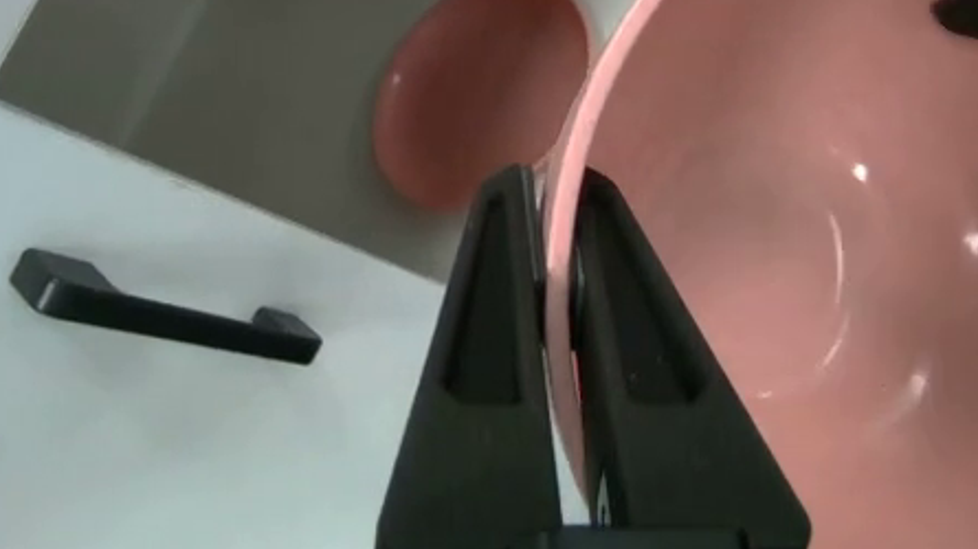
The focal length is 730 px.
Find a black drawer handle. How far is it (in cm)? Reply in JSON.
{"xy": [62, 286], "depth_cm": 20.6}
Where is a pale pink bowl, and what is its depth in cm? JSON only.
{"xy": [910, 189], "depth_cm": 17.3}
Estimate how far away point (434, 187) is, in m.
0.50
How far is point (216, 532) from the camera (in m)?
0.30
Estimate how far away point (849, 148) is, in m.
0.17
